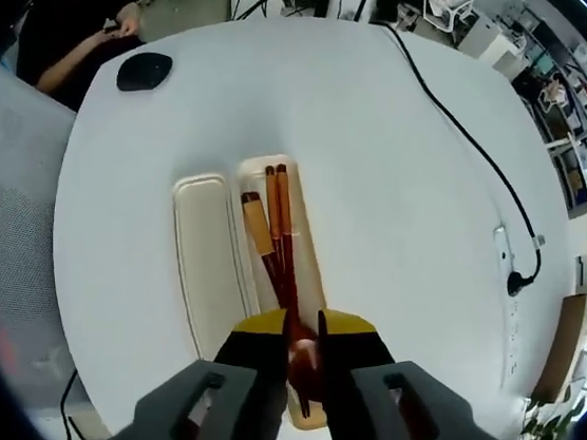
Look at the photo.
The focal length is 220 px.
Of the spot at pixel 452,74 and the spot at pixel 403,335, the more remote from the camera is the spot at pixel 452,74.
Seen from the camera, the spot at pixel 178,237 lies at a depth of 0.178 m.
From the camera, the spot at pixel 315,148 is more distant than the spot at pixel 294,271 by 0.038 m.
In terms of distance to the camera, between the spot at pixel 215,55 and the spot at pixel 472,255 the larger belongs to the spot at pixel 215,55.
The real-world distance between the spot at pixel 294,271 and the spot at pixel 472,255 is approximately 0.214 m.
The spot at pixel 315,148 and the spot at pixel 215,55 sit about 0.211 m from each other.
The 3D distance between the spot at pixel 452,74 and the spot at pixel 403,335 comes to 0.487 m.
